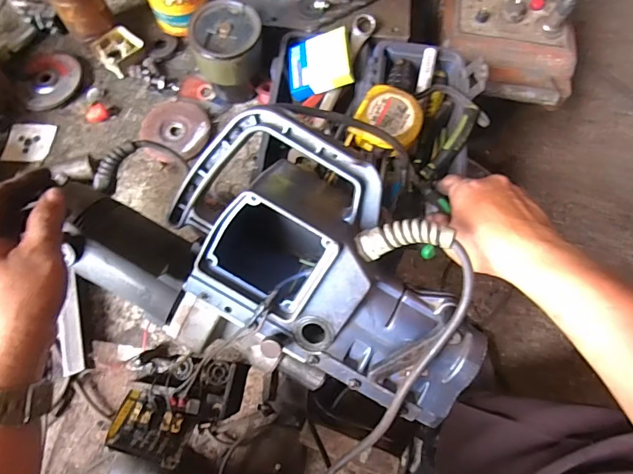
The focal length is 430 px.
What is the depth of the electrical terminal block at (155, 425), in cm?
46.6
